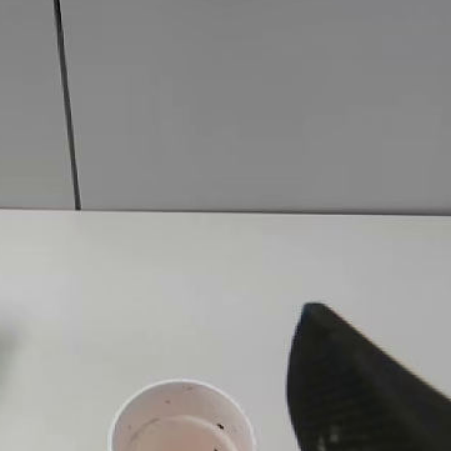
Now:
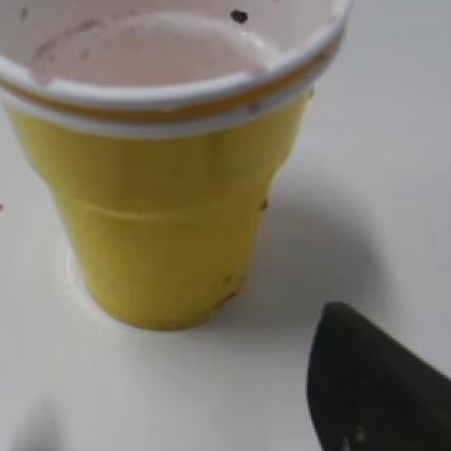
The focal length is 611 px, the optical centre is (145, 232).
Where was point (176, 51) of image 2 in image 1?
[192, 433]
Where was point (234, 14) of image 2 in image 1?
[218, 427]
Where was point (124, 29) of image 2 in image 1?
[170, 423]
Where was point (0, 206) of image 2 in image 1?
out of view
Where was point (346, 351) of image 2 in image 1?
on the gripper
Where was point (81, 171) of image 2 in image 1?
out of view
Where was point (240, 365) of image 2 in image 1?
out of view
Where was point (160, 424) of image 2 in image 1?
out of view
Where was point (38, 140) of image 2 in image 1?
out of view
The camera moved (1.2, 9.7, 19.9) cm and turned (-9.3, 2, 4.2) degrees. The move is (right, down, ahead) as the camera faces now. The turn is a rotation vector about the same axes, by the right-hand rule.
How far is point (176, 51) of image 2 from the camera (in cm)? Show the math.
In image 1: (192, 433)
Lens distortion: small
With the camera's turn undone = (192, 433) rotated by (9.3, -2, -4.2) degrees = (180, 325)
Parallax in y = 325 − 51 = 274 px
Pixels from centre = 325 − 232 = 93 px
Depth = (focal length × move down − pixels from centre × move ahead) ÷ parallax = (611 × 9.7 − 93 × 19.9) ÷ 274 = (5926.7 − 1850.7) ÷ 274 = 4076 ÷ 274 = 14.9 cm
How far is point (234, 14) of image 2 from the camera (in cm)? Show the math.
In image 1: (218, 427)
Lens distortion: small
With the camera's turn undone = (218, 427) rotated by (9.3, -2, -4.2) degrees = (204, 317)
Parallax in y = 317 − 14 = 303 px
Pixels from centre = 317 − 232 = 85 px
Depth = (focal length × move down − pixels from centre × move ahead) ÷ parallax = (611 × 9.7 − 85 × 19.9) ÷ 303 = (5926.7 − 1691.5) ÷ 303 = 4235.2 ÷ 303 = 14.0 cm
